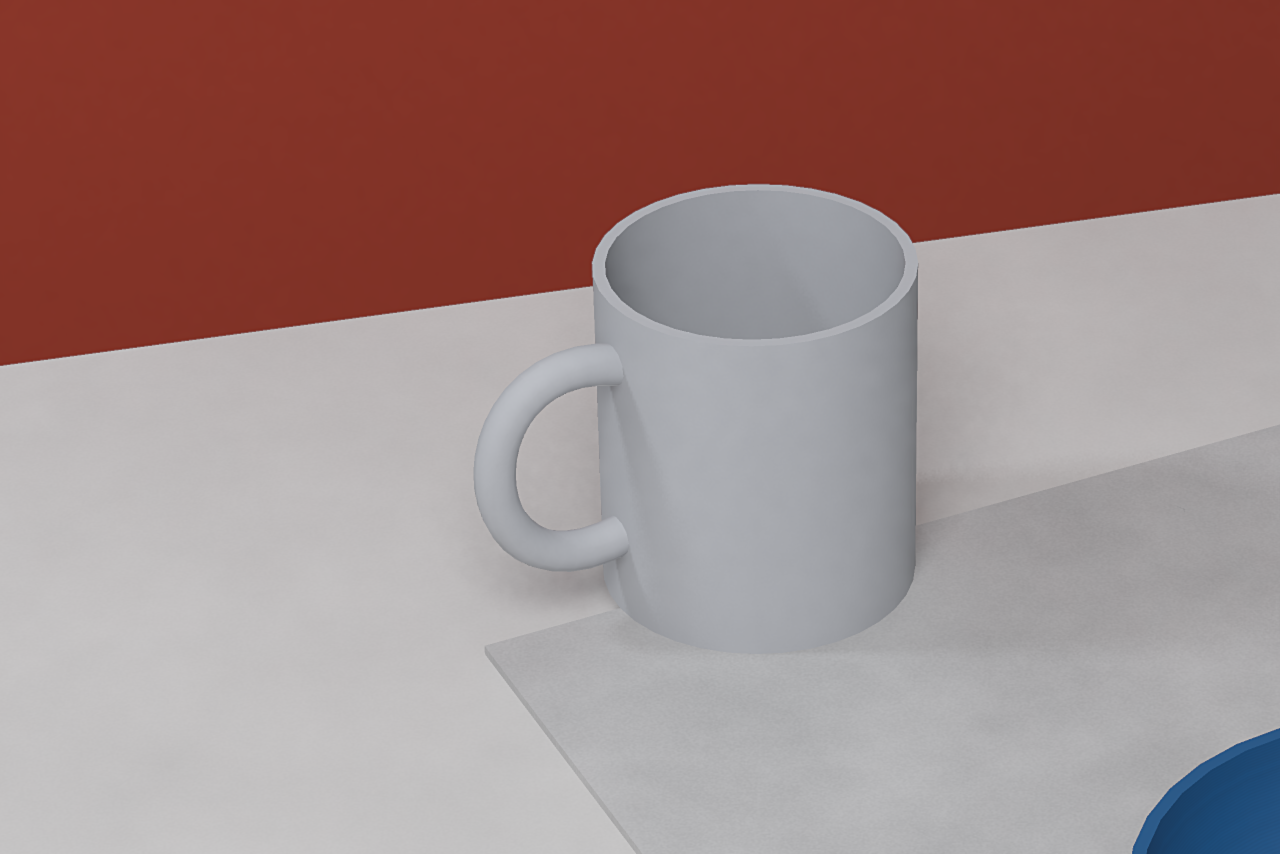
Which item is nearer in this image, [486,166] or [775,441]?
[775,441]

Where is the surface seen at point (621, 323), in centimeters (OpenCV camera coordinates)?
(-0.4, -2.4, 101.4)

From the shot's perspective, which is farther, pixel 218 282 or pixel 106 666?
pixel 218 282

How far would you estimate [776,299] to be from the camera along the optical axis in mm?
1076

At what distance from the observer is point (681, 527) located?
103.0cm

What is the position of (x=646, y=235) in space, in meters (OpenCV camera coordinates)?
(0.002, -0.046, 1.054)

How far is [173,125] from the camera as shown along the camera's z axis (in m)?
1.392

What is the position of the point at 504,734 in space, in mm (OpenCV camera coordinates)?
(-32, 72, 1022)

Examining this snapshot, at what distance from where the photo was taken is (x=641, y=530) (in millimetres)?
1039

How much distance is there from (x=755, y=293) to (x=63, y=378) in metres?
0.204

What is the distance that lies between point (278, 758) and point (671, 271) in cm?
15.6

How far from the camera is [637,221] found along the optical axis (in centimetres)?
105.0

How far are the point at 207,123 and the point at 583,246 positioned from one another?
13.7cm

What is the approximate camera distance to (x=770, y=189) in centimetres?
106.1

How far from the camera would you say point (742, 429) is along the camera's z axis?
1010 mm

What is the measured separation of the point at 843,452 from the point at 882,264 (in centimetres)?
5.6

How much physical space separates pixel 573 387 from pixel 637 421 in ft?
0.060

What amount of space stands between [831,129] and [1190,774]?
0.554 m

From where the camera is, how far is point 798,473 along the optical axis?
101.7cm

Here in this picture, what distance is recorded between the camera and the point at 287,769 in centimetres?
101.2

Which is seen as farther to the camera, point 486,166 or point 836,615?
point 486,166
